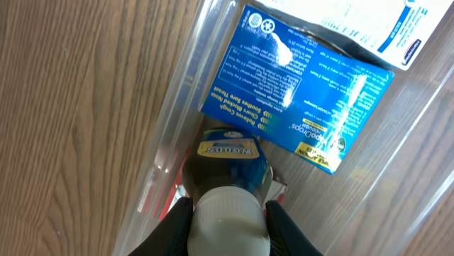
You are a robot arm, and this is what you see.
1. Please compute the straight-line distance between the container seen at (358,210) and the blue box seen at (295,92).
14.3 cm
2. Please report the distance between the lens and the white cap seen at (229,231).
7.4 cm
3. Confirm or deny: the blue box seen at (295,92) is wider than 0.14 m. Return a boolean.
False
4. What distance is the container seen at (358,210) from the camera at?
21.7 cm
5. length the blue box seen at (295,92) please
10.4 cm
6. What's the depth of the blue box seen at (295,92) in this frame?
15.4 cm
